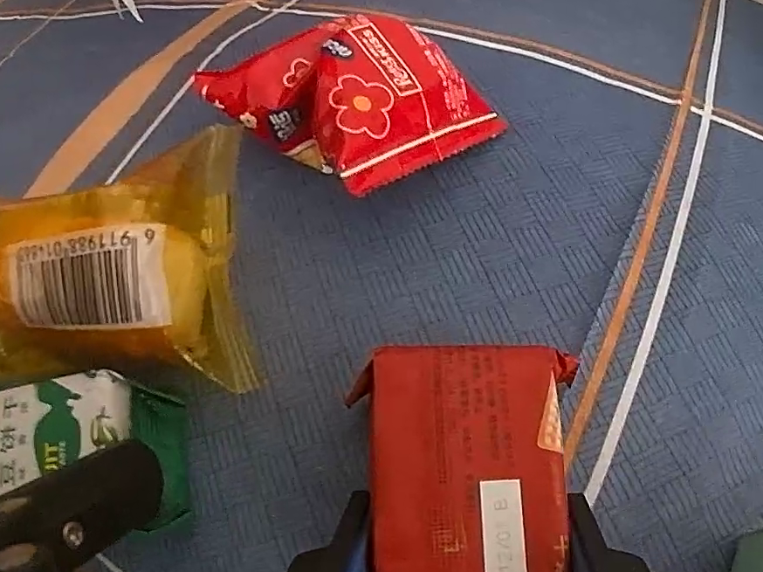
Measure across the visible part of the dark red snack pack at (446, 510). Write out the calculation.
Physical size ≈ 3.8 cm
Edge pixels: (371, 512), (568, 509)
Apparent size = √((568 - 371)² + (512 - 509)²) = 197 px
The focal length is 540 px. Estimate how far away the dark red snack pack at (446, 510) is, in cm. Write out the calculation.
Distance from the camera = focal length · physical size / apparent size = 540 · 3.8 / 197 = 10.4 cm
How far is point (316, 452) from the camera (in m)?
0.129
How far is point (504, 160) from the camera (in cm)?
16.6
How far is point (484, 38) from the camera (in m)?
0.195
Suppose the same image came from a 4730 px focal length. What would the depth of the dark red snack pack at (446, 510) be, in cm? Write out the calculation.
Distance from the camera = focal length · physical size / apparent size = 4730 · 3.8 / 197 = 91.2 cm
